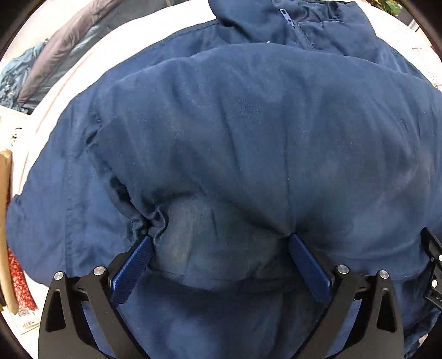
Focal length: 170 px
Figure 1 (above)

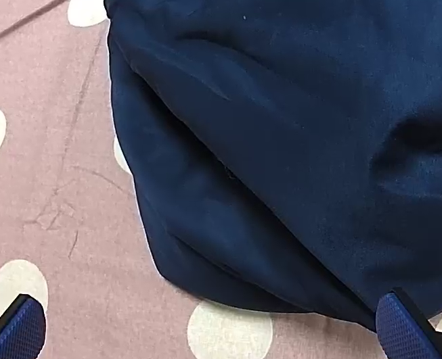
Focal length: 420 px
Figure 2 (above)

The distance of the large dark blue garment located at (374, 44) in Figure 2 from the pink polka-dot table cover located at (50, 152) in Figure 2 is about 33.2 cm.
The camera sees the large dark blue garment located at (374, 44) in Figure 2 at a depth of 14.0 cm.
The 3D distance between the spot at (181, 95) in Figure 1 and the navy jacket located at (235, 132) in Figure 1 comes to 3.6 cm.
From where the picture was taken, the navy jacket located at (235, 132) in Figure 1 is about 8.2 cm away.
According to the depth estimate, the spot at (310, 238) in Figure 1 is 9.1 cm from the camera.
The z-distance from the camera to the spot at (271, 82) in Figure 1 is 7.6 cm.
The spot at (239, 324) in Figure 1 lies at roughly 8.4 cm from the camera.
